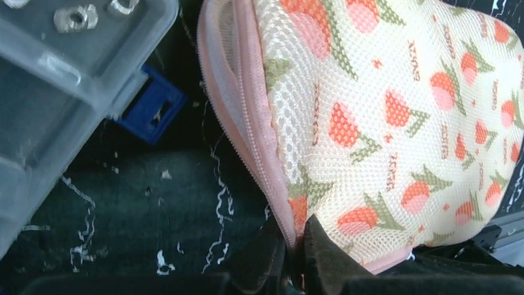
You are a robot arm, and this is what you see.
Would shifting the gripper to the left, as the camera sees it, shrink its sideways misalignment with the blue latch @ (159, 101)? -> Yes.
For someone standing in front of the camera and facing it, is the bag @ (367, 88) to their left or right? -> Left.
